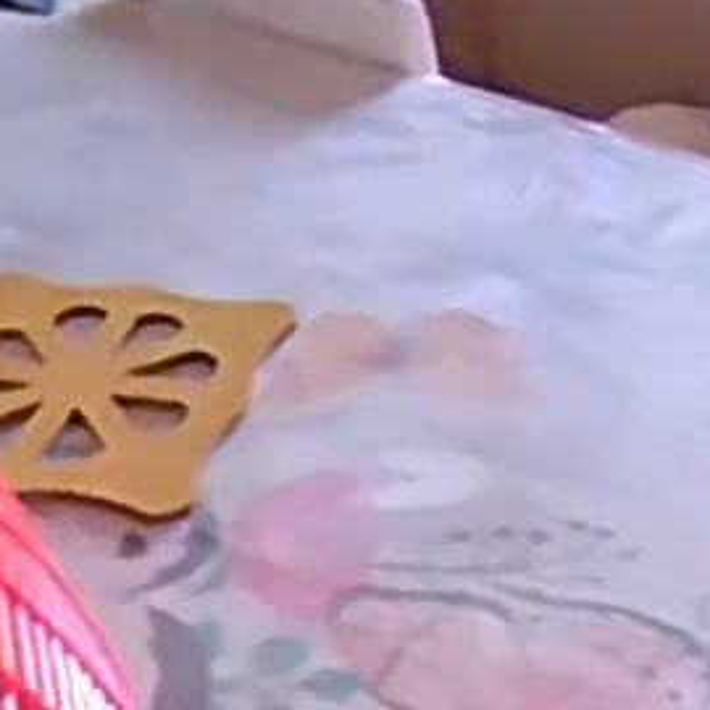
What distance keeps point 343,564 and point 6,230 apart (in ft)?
0.922

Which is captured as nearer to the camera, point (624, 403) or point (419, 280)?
point (624, 403)

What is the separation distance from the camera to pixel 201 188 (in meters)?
0.841

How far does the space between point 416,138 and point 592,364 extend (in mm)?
206

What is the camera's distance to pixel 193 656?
0.574 metres

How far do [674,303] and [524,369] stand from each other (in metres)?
0.079

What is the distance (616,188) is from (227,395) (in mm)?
226

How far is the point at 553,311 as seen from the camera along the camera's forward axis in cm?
72.5

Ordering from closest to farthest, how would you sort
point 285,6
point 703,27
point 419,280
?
1. point 419,280
2. point 285,6
3. point 703,27

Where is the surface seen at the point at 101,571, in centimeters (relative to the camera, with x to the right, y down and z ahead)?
(-8.6, 7.3, 60.5)

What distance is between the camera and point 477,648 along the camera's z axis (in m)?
0.571

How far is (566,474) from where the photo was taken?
634 mm

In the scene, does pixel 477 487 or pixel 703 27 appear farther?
pixel 703 27

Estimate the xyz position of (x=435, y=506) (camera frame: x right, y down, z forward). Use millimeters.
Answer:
(27, 52, 623)

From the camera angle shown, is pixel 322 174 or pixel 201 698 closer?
pixel 201 698

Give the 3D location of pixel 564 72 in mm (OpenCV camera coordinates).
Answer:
(157, -213, 1348)

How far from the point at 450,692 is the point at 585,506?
0.315 ft

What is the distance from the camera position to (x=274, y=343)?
2.339ft

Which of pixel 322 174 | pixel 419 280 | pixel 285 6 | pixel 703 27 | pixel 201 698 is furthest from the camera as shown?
pixel 703 27

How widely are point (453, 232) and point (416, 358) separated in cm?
10.1

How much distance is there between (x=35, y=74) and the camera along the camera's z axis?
2.933 feet

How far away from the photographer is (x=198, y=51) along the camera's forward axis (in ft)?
3.259

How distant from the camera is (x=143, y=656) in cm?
57.5
